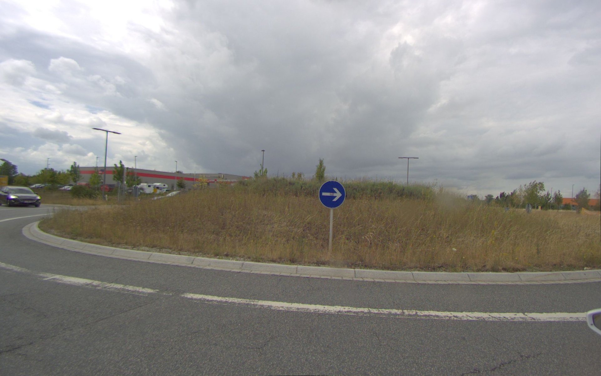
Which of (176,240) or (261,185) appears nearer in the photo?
(176,240)

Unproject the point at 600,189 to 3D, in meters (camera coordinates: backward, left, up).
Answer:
(-58.41, -56.48, 0.13)

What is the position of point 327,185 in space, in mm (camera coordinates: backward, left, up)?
(-6801, -540, 89)

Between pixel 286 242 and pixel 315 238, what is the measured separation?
2.51 feet

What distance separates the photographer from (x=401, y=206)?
447 inches

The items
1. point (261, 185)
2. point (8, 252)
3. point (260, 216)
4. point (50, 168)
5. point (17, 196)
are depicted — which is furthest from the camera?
point (50, 168)

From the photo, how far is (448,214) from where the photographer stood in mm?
9755

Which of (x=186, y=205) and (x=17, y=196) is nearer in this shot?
(x=186, y=205)

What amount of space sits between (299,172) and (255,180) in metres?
4.46

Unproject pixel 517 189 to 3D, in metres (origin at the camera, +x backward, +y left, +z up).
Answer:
(-74.00, -51.58, 0.21)

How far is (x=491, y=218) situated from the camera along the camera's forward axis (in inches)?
468

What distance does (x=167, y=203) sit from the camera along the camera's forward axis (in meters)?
13.6

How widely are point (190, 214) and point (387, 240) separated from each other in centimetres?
658

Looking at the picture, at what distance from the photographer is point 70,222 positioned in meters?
9.27

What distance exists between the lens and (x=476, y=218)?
1042 centimetres

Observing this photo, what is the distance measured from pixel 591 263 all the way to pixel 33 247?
1238 cm

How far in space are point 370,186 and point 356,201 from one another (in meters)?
2.67

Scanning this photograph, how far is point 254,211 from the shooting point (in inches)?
390

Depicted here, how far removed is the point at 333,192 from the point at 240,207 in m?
5.00

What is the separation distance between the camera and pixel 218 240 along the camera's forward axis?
771 cm

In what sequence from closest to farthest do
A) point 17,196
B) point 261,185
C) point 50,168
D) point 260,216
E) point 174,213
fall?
point 260,216, point 174,213, point 261,185, point 17,196, point 50,168

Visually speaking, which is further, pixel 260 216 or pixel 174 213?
pixel 174 213

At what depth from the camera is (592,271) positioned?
616 centimetres
